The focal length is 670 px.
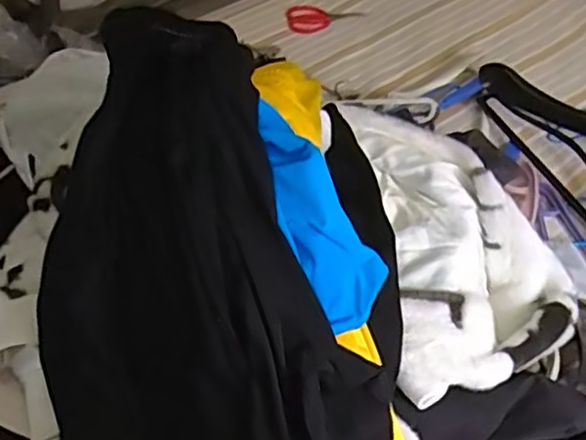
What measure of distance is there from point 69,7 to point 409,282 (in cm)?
168.8

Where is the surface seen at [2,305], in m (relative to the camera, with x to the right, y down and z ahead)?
(-0.321, 0.094, 0.760)

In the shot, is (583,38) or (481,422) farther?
(583,38)

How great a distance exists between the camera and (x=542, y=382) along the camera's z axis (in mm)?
716

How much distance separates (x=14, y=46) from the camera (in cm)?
205.0

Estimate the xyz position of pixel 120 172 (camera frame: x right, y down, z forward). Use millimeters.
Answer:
(-168, -47, 658)

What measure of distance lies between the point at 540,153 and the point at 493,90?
151 millimetres

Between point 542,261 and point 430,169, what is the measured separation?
173mm

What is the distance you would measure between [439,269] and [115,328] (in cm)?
34.4

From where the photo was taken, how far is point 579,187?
3.524 feet

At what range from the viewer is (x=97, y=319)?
2.185 ft

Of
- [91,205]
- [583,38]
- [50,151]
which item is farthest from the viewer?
[583,38]

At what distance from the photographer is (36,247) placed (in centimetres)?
80.4

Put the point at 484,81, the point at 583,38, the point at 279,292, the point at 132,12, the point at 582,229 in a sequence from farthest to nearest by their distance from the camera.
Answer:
the point at 583,38 → the point at 484,81 → the point at 582,229 → the point at 132,12 → the point at 279,292

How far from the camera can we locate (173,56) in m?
0.701

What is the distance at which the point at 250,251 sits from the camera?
0.586 m

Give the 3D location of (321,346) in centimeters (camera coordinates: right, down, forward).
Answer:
(2.4, 10.7, 57.1)

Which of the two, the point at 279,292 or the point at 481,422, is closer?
the point at 279,292

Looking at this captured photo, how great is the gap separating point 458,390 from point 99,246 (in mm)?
388

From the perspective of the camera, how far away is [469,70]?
4.090 feet

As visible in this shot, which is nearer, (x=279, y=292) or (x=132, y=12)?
(x=279, y=292)

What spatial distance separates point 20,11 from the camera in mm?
2012

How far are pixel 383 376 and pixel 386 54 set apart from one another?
903 millimetres
